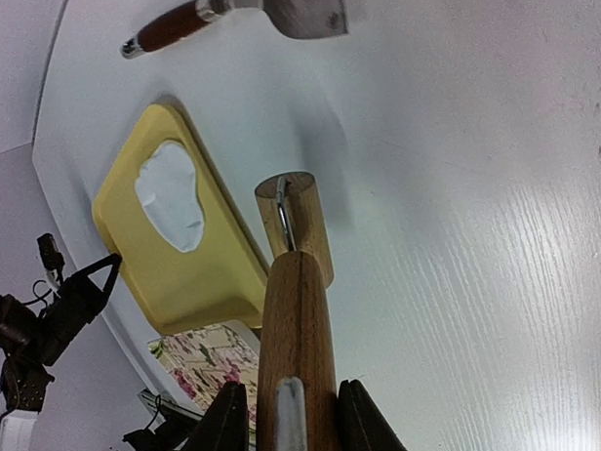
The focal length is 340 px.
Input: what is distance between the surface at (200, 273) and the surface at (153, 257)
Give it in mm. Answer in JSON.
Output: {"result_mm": 98}
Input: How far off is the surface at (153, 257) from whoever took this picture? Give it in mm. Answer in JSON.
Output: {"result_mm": 392}
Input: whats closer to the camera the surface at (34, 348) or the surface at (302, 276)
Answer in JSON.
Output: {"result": "surface at (302, 276)"}
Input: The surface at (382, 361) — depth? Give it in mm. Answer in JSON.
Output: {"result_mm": 239}
